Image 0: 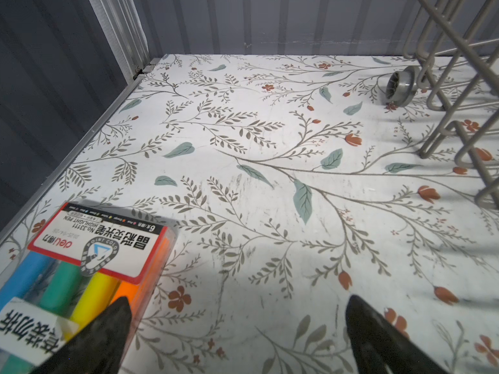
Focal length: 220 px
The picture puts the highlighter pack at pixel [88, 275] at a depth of 13.1 centimeters.
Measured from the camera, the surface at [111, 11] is 33.4 centimeters away.
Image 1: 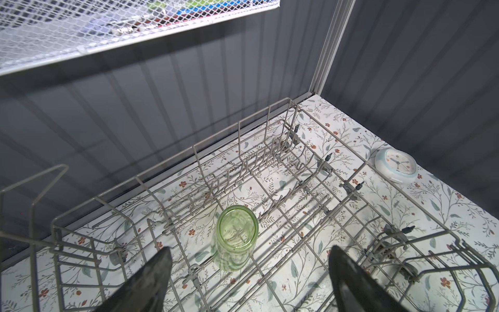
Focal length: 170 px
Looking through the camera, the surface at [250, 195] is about 46.7 centimeters away.
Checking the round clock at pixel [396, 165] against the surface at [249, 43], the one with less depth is the surface at [249, 43].
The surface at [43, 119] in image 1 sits 28.4 centimeters from the camera.
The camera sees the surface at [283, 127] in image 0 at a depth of 23.6 centimeters.
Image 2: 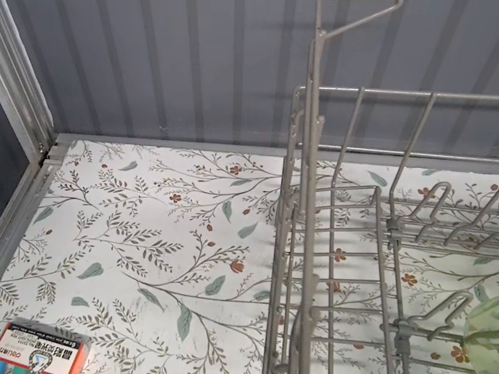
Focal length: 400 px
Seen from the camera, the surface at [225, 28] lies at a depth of 51.3 centimeters.
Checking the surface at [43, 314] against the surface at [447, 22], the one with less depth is the surface at [43, 314].
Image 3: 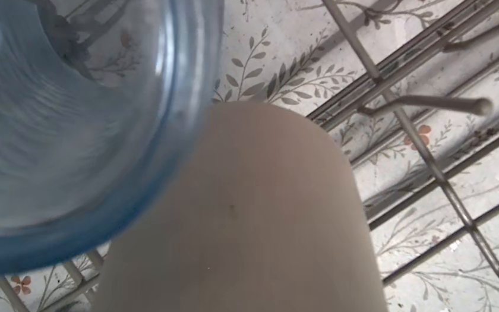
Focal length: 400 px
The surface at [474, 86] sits 21.3 centimeters from the camera.
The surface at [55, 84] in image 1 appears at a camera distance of 26.7 centimeters.
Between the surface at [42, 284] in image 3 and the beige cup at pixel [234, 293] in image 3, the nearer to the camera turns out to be the beige cup at pixel [234, 293] in image 3.
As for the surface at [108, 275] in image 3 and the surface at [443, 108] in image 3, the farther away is the surface at [443, 108] in image 3.
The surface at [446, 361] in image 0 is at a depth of 11.9 centimeters.
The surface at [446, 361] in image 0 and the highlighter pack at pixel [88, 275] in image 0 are 20.7 centimeters apart.
